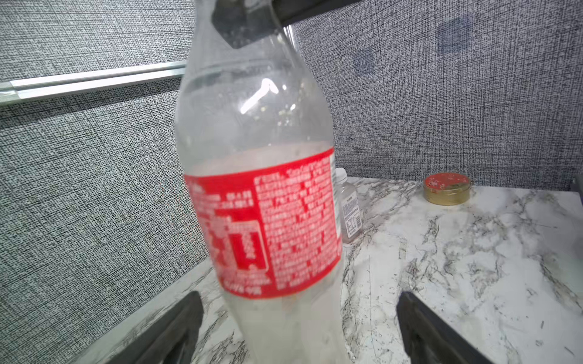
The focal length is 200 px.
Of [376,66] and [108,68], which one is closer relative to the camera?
[108,68]

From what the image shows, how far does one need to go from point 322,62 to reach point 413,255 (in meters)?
0.639

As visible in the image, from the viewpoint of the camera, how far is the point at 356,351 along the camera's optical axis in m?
0.283

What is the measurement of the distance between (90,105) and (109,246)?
306mm

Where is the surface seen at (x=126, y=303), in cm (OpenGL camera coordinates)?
(-43.2, -27.9, -51.1)

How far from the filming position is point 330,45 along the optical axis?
0.675 metres

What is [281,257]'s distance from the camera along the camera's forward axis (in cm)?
7.2

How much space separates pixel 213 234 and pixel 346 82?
2.423 feet

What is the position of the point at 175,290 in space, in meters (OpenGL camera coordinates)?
(-0.305, -0.245, -0.507)

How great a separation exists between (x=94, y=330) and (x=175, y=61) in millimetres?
625

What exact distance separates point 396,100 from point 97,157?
2.597 feet

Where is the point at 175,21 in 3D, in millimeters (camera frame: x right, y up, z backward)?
(-313, 390, -518)

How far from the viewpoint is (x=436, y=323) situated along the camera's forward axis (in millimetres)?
70

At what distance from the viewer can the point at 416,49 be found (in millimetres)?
534

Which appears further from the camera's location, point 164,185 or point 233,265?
point 164,185

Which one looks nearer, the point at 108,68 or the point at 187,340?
the point at 187,340

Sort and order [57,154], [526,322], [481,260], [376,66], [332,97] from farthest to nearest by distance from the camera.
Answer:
[332,97], [376,66], [57,154], [481,260], [526,322]

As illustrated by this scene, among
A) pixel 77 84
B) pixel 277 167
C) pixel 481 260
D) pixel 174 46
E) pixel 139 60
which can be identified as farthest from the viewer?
pixel 174 46

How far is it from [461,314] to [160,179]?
68.0 cm

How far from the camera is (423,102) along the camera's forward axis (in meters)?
0.576

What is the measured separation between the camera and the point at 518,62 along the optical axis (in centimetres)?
43.2

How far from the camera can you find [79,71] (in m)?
0.414

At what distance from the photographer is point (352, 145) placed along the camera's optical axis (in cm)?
78.9
